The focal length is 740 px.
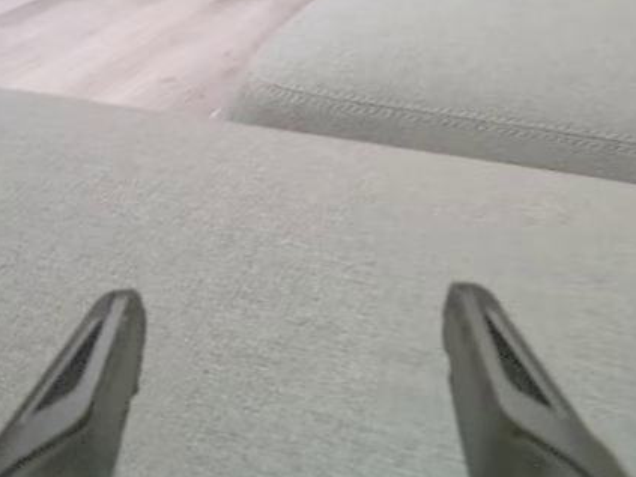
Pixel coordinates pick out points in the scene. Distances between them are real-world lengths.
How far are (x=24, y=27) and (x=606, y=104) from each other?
153.7 cm

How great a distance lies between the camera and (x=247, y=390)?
0.21 m

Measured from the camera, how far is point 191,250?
0.27m

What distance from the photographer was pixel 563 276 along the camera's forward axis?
0.27 meters

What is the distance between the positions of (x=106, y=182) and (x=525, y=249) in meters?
0.17

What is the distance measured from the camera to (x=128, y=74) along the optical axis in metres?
1.49

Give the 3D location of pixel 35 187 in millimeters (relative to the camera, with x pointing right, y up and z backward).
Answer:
(-119, 21, -307)

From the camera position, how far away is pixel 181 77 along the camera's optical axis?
148.8 centimetres

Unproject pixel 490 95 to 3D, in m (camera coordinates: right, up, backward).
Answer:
(0.122, 0.102, -0.536)

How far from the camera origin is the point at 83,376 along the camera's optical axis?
92 mm

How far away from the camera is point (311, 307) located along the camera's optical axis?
0.24 meters

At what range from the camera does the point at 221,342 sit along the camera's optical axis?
225 millimetres

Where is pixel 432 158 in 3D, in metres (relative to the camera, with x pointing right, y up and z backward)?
(0.056, 0.039, -0.371)

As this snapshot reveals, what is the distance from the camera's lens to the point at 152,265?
257mm
